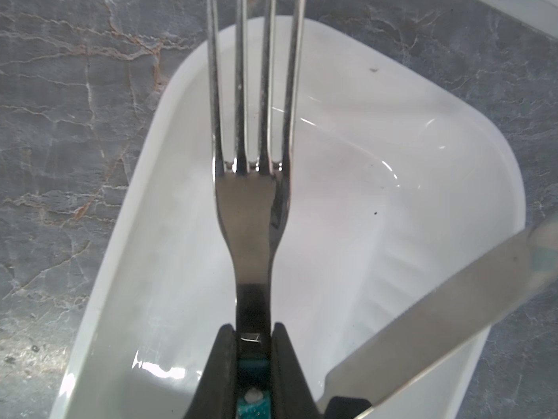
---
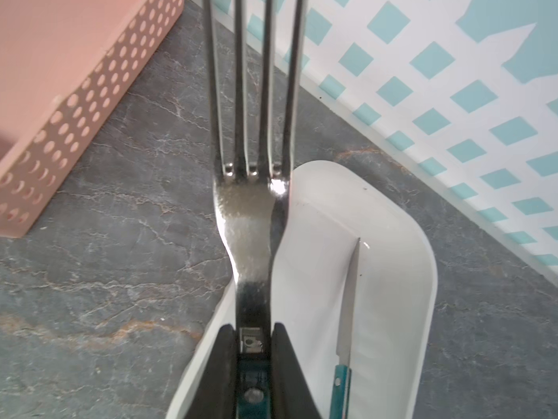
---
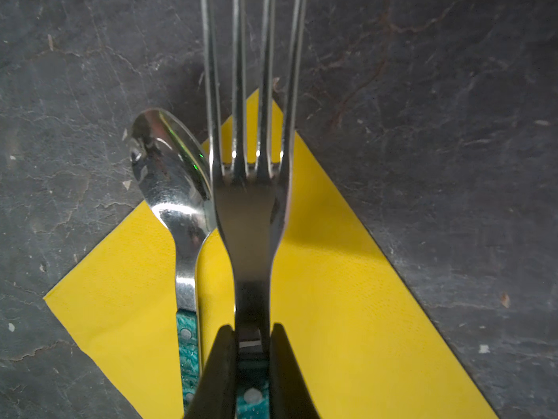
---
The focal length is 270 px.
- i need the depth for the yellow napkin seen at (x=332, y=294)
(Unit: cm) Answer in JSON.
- {"result_cm": 13.5}
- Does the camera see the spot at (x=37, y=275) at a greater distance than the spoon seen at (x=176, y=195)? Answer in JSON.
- {"result": true}
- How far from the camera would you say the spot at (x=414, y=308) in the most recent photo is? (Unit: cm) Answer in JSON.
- {"result_cm": 13.1}
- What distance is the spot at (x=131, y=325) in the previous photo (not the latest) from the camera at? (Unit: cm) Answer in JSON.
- {"result_cm": 20.9}
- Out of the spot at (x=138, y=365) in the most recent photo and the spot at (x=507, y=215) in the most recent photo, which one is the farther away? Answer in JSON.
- {"result": "spot at (x=138, y=365) in the most recent photo"}
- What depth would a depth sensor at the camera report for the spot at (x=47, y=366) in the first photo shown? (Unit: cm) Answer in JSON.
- {"result_cm": 14.8}
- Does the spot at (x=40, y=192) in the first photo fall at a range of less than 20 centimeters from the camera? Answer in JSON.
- {"result": true}
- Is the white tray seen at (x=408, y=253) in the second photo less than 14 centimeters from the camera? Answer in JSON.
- {"result": false}
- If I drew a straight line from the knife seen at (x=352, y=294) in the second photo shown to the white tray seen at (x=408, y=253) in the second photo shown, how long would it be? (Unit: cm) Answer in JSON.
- {"result_cm": 6.6}
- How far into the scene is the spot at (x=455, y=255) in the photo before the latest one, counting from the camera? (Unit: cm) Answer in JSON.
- {"result_cm": 36.8}
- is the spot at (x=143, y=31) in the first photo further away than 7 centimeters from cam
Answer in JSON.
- {"result": true}
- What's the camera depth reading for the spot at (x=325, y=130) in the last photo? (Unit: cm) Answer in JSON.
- {"result_cm": 11.1}
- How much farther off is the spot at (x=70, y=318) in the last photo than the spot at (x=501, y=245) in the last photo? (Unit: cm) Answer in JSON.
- {"result_cm": 5.4}
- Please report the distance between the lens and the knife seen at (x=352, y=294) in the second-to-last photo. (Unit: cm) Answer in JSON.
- {"result_cm": 28.2}
